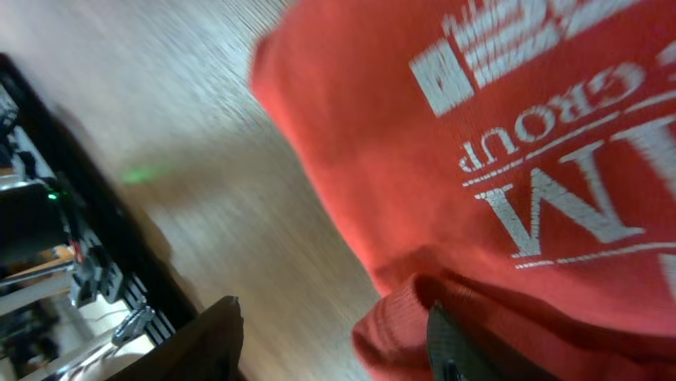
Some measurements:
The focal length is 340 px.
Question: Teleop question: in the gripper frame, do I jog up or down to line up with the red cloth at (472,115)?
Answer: up

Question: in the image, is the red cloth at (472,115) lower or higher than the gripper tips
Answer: higher

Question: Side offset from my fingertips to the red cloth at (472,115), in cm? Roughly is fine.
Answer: 4 centimeters to the right

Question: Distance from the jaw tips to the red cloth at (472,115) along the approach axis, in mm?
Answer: 15 millimeters

